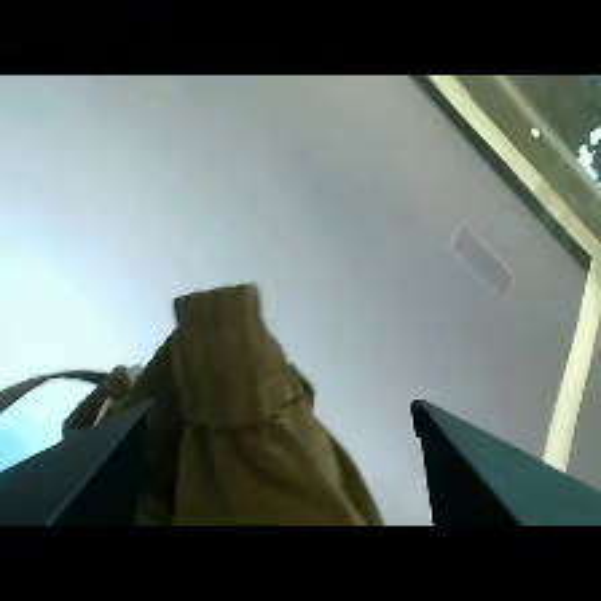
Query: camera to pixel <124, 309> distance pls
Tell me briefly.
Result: 37.1 cm.
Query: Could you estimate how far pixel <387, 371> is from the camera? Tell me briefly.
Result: 45.5 cm, roughly.
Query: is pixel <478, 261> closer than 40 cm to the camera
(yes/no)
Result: No.
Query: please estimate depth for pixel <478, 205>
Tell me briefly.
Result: Close to 56.7 cm.
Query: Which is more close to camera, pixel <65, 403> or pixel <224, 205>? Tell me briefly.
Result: That's pixel <65, 403>.
